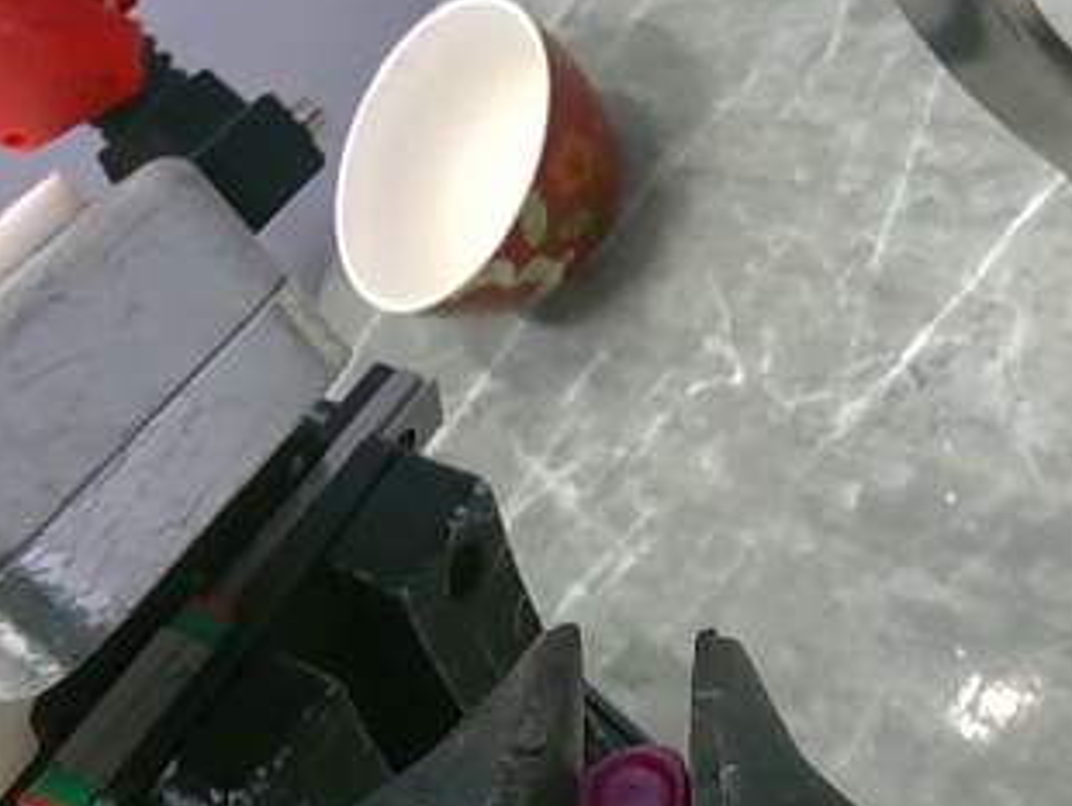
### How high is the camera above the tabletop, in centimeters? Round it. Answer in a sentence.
The lens's height over the tabletop is 34 centimeters.

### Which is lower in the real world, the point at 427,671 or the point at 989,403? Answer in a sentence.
Of the point at 427,671 and the point at 989,403, the point at 989,403 is lower.

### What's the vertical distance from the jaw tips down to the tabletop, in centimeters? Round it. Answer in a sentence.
The fingertips are 23 centimeters off the tabletop.

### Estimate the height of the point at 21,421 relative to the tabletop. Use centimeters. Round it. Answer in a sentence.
The point at 21,421 is 30 centimeters above the tabletop.

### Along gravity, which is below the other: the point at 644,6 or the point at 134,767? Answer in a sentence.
Of the point at 644,6 and the point at 134,767, the point at 644,6 is lower.

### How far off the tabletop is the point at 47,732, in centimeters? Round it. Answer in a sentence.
The point at 47,732 is 27 centimeters above the tabletop.

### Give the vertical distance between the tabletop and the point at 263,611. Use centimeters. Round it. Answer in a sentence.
Measured up from the tabletop, the point at 263,611 is at 25 centimeters.

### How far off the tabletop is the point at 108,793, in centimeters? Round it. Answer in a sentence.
Relative to the tabletop, the height of the point at 108,793 is 27 centimeters.

